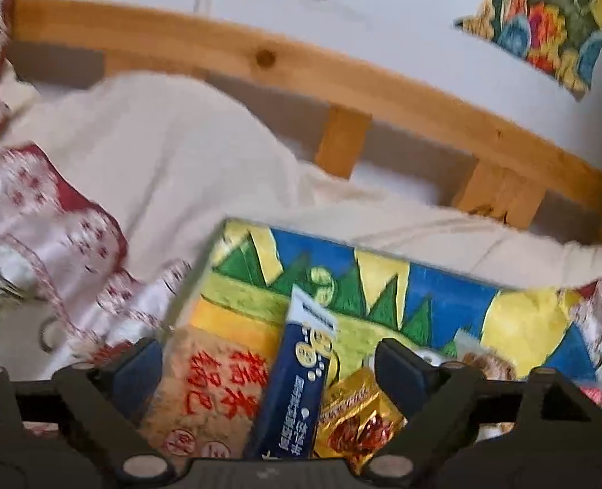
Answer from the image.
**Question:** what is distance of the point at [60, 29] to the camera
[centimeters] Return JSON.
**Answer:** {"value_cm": 37.9}

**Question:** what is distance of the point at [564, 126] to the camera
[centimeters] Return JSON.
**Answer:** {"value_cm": 51.0}

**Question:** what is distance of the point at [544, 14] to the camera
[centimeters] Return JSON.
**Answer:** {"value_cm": 43.7}

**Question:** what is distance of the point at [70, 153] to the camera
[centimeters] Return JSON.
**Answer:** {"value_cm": 30.0}

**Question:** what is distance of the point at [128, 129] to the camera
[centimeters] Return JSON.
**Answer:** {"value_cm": 34.3}

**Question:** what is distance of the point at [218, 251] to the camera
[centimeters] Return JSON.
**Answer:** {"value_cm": 36.0}

